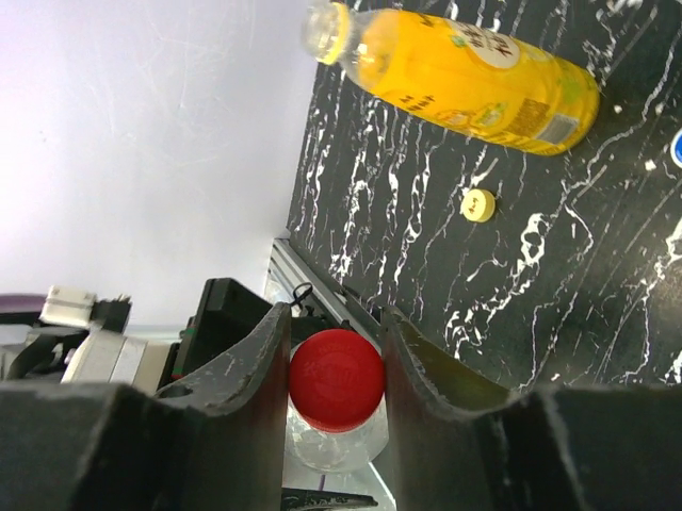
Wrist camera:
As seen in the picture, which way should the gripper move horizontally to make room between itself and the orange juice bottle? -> left
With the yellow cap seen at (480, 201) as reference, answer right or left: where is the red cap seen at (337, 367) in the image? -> left
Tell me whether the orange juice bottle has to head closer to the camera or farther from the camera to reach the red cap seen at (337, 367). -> closer
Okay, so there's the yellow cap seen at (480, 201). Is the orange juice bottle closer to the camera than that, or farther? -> closer
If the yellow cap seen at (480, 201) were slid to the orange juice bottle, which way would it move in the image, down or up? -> up
